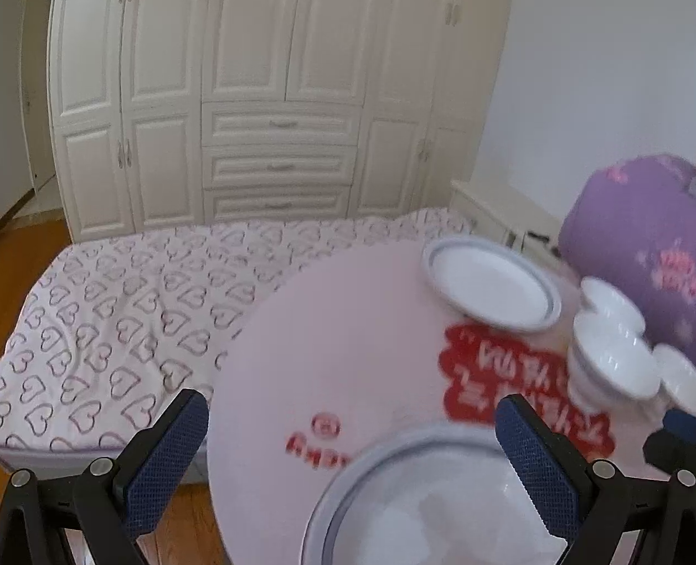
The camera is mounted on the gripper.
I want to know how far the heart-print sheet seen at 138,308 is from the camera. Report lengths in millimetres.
Somewhere near 895 mm.
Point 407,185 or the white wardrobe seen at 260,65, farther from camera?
Point 407,185 is the farther one.
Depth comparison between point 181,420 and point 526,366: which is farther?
My answer is point 526,366.
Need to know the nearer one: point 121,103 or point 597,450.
Point 597,450, it seems.
